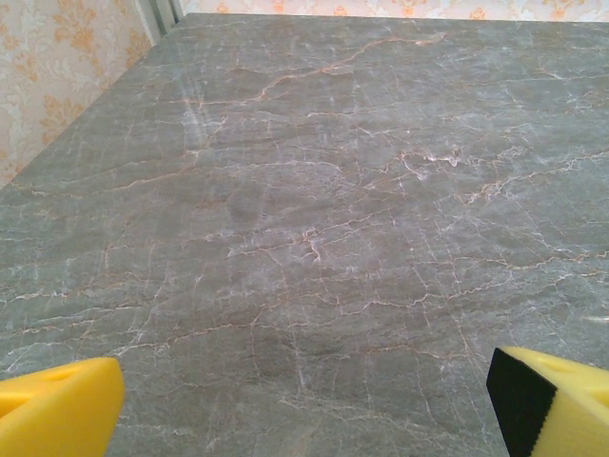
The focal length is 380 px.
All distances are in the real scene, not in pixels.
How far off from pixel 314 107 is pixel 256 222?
0.120 m

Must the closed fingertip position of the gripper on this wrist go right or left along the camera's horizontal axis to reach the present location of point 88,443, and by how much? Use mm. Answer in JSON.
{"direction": "left", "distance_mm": 47}

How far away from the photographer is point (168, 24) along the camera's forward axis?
1.464 feet

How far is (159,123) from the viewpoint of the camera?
11.55 inches

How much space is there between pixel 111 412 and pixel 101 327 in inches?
4.23

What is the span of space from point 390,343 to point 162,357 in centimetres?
10.4

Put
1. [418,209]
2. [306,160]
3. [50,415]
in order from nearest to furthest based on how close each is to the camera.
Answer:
[50,415]
[418,209]
[306,160]

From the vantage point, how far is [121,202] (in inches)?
9.44

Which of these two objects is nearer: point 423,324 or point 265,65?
point 423,324

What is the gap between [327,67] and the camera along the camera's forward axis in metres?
0.328

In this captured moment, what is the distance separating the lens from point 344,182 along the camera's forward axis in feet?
0.768

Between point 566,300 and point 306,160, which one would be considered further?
point 306,160

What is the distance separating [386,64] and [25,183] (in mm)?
297

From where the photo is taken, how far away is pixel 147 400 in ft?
0.524

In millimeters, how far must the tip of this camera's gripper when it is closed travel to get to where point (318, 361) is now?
75

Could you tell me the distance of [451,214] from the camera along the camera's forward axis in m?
0.210

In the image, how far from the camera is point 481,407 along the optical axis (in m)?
0.147

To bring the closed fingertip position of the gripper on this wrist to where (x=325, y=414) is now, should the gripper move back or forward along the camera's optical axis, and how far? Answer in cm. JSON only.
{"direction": "forward", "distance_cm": 5.7}

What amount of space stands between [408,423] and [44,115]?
38.2cm

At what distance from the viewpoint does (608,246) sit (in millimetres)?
188

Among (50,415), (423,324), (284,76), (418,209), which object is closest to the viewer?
(50,415)

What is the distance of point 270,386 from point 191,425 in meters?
0.035

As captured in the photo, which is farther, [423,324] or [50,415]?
[423,324]

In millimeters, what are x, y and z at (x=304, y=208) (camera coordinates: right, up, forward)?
(2, 13, 223)

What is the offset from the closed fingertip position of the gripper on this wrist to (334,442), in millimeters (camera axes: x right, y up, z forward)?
(12, -48, 50)

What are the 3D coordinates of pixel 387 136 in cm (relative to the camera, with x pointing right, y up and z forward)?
(6.1, 6.4, 25.9)

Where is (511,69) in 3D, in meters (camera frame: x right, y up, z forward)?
(0.172, 0.130, 0.301)
